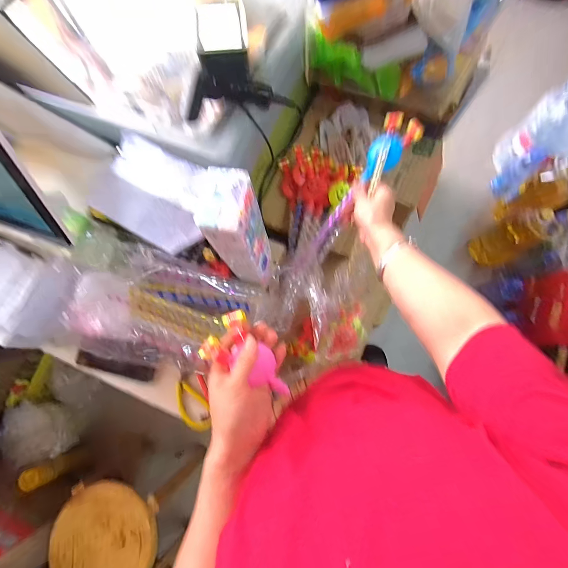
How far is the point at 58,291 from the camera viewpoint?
0.573 m

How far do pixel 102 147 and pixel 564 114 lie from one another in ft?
5.141

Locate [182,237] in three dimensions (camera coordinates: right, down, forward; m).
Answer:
(-0.164, -0.075, 0.510)

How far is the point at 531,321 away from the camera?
107.7 centimetres

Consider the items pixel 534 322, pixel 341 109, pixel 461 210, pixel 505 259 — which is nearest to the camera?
pixel 341 109

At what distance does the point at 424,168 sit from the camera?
0.785 metres

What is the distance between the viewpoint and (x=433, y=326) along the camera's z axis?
0.379 m

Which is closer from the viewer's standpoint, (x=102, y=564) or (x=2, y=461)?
(x=102, y=564)

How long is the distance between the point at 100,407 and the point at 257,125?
1.193m

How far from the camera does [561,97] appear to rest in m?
1.175

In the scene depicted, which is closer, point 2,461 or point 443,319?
point 443,319

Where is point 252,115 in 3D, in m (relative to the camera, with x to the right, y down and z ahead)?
(-0.054, -0.288, 0.538)

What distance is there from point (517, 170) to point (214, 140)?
1.388 m

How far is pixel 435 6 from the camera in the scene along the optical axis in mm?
485

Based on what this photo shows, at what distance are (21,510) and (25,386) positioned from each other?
406 mm

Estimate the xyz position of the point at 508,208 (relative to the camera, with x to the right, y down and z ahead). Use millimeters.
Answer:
(897, -303, 1258)

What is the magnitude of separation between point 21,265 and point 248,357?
0.478 meters

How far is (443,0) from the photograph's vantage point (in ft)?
1.571

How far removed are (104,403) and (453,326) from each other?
1.296 m

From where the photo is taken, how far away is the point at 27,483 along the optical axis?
0.971m

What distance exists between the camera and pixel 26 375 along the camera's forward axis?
1.151 meters

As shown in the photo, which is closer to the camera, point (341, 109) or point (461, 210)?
point (341, 109)

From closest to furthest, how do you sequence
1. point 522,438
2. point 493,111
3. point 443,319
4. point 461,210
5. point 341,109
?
1. point 522,438
2. point 443,319
3. point 341,109
4. point 493,111
5. point 461,210
